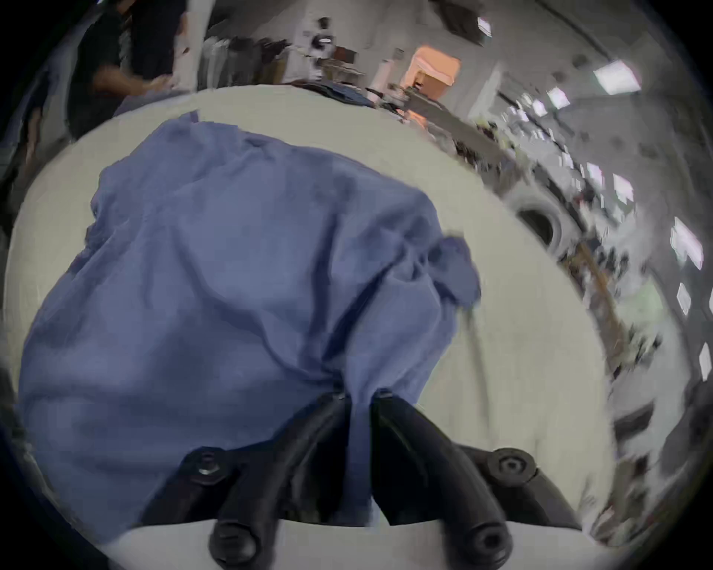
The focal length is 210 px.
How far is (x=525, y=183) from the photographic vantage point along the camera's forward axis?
0.914 m

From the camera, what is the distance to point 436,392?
15.3cm

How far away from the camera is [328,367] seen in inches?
6.41

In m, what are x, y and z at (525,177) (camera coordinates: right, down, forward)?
(1.010, -0.646, 0.892)

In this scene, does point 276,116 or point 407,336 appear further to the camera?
point 276,116

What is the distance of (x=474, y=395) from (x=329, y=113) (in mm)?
619

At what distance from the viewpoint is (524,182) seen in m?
0.914

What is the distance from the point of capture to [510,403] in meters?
0.175

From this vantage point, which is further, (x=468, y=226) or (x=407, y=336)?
(x=468, y=226)

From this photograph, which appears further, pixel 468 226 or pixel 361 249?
pixel 468 226

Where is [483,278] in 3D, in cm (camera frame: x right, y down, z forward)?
(17.7, -1.0, 26.2)

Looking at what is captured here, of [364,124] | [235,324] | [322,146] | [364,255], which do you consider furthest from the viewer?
[364,124]

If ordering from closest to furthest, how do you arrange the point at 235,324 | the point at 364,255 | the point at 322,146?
1. the point at 235,324
2. the point at 364,255
3. the point at 322,146

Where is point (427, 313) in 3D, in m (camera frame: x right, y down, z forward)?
(0.066, 0.026, 0.189)

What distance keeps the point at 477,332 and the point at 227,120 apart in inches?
19.59

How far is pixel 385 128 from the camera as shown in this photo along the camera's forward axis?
1.651ft

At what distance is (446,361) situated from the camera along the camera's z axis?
17.9 centimetres

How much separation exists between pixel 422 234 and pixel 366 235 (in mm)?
67

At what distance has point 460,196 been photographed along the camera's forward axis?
1.358 feet

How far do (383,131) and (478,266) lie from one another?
18.12 inches

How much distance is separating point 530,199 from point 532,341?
123.3 cm

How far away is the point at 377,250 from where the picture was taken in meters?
0.200

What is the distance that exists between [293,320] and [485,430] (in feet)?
0.692
